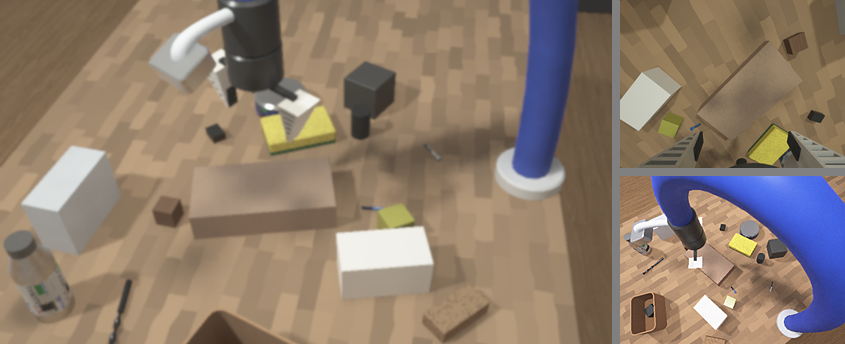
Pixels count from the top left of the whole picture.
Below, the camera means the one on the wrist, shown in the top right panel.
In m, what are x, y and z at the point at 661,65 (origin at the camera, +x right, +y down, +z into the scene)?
(-0.139, -0.035, 0.281)

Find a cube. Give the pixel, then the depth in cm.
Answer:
[670,124], 27.9 cm

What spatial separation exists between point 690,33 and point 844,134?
42.8cm

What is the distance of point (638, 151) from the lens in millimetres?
339

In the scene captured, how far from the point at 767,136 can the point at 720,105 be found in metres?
0.138

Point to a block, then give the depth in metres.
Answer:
(795, 43), 0.242 metres

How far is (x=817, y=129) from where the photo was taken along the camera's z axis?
1.056 ft

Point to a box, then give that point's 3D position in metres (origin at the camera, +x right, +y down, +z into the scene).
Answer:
(749,91), at (0.033, 0.015, 0.251)

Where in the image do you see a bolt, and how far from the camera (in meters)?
[695, 127], 0.313 meters

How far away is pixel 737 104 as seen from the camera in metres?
0.258

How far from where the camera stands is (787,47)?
0.258 meters

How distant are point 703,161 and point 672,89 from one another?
22.1 centimetres

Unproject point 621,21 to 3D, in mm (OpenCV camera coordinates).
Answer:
(-192, -106, 261)

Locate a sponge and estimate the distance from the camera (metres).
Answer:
[769, 145], 0.306 metres

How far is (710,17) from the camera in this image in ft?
0.848

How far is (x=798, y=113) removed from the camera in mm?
310

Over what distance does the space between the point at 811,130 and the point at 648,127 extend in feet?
1.296

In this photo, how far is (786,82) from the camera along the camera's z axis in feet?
0.808

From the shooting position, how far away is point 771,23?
260 mm
